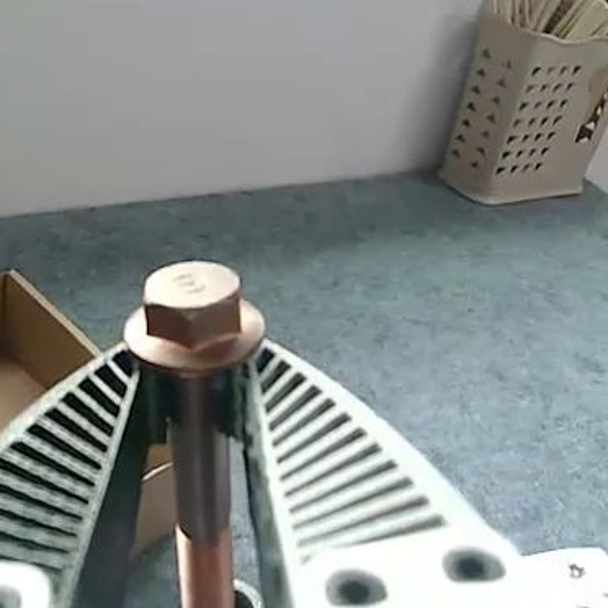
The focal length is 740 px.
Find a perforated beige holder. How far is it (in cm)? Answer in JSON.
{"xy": [540, 95], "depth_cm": 61.0}
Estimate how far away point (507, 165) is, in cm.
64.2
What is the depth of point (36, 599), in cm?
7.2
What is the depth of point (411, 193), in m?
0.664
